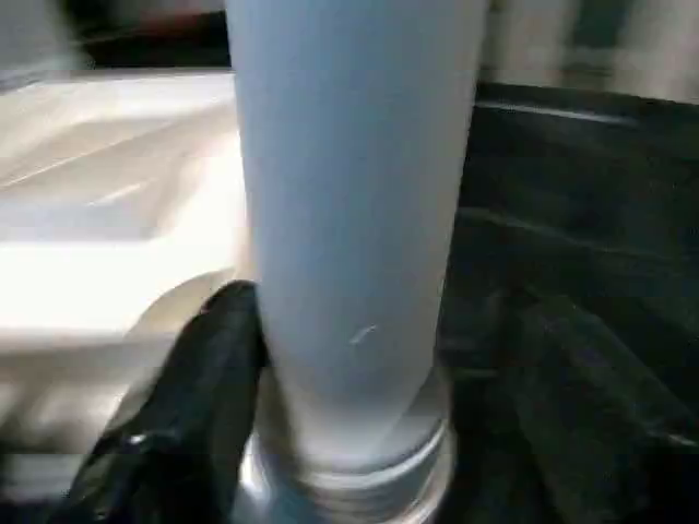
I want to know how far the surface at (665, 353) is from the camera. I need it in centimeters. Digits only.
21.0

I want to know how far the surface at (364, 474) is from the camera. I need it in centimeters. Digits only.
9.1

